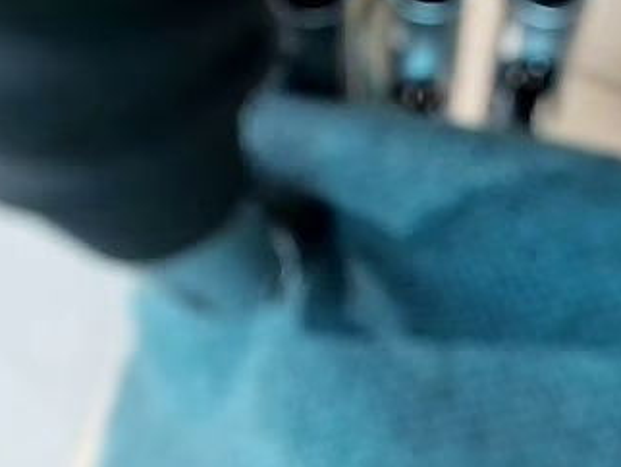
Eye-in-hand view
Measure how far pixel (301, 33) and pixel (95, 224) are from each other. Report lengths in mm. Roughly is fine. Answer in JSON.
Answer: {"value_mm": 60}
Given pixel (112, 230) and pixel (301, 33), return the one closer to the camera. Answer in JSON.
Answer: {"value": "pixel (112, 230)"}
Work out how far pixel (513, 329) is from the camera's viewpoint. Report lengths in mm. Roughly is fine. Answer in JSON.
Answer: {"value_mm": 82}
Estimate the distance between the camera and pixel (396, 118). Report lengths in mm. Roughly is fine. Answer in JSON.
Answer: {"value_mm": 96}
Please tell me the depth of pixel (224, 51) as seen from the camera. Report lengths in mm. Roughly is fine. Answer in JSON.
Answer: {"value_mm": 61}
